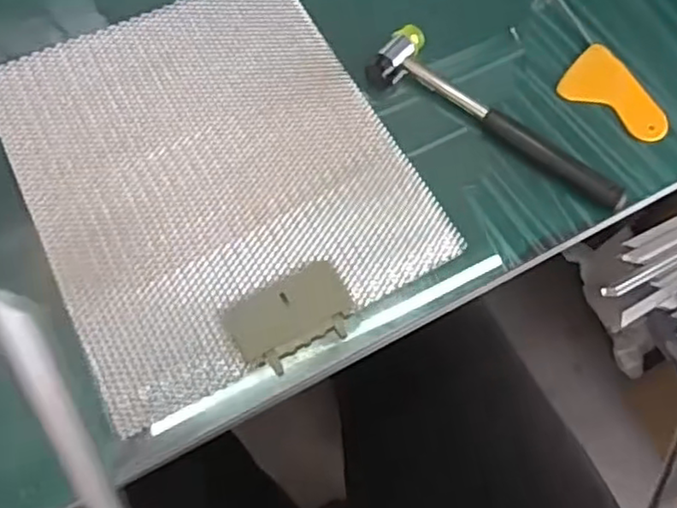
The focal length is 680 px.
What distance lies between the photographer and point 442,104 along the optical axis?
1.891ft

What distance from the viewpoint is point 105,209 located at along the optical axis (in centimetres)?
54.5

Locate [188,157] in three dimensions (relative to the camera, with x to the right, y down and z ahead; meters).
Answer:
(-0.119, -0.080, 0.564)

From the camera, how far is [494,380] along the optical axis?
0.69 m

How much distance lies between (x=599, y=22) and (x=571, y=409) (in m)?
0.68

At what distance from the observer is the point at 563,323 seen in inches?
46.50

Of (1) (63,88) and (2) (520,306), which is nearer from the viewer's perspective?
(1) (63,88)

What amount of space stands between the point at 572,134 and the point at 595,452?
55.4cm

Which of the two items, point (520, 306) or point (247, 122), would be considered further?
point (520, 306)

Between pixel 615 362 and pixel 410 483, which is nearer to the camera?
pixel 410 483

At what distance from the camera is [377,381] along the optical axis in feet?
2.37

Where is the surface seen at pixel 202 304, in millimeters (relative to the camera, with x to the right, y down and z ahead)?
(-97, 35, 520)

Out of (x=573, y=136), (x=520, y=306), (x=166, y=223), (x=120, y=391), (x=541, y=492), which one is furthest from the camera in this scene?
(x=520, y=306)

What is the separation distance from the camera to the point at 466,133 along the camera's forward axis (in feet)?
1.84

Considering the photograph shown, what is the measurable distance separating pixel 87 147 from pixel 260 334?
0.671 ft

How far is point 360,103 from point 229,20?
0.485ft

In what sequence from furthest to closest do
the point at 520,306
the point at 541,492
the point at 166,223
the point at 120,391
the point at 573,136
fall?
1. the point at 520,306
2. the point at 573,136
3. the point at 541,492
4. the point at 166,223
5. the point at 120,391

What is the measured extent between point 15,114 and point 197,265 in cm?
19.9

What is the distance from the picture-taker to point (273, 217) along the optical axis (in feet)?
1.77

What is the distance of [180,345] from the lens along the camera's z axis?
509 millimetres

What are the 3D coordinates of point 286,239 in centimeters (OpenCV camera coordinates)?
(-3.8, -1.3, 53.5)

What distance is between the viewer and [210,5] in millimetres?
615

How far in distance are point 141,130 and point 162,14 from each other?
11.8cm
